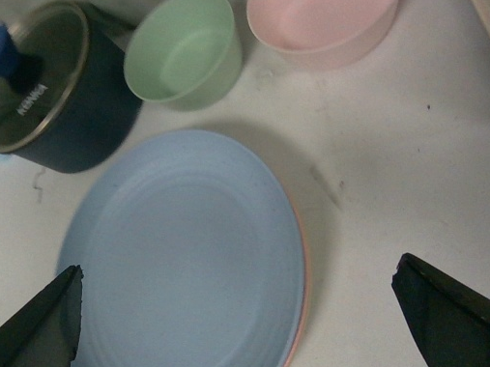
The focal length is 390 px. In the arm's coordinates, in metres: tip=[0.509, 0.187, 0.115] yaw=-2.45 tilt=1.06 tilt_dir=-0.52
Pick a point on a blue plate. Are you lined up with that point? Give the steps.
Blue plate: at (185, 239)
Spot straight below the gripper: (355, 323)
Gap right in the picture ≈ -0.123 m
Gap up in the picture ≈ 0.069 m
Picture right, in the arm's axes = (cos(yaw), sin(yaw)) = (cos(-2.45), sin(-2.45)) = (-0.770, -0.638)
Picture up, in the arm's axes = (-sin(yaw), cos(yaw)) = (0.638, -0.770)
Move = gap right · picture right + gap up · picture up = -0.123 · (-0.770, -0.638) + 0.069 · (0.638, -0.770) = (0.139, 0.025) m
Target = tip + move = (0.509, 0.187) + (0.139, 0.025) = (0.648, 0.212) m
Distance to move = √(0.139² + 0.025²) = 0.141 m
Lined up (within 0.02 m)? 0.141 ≥ 0.02, so no
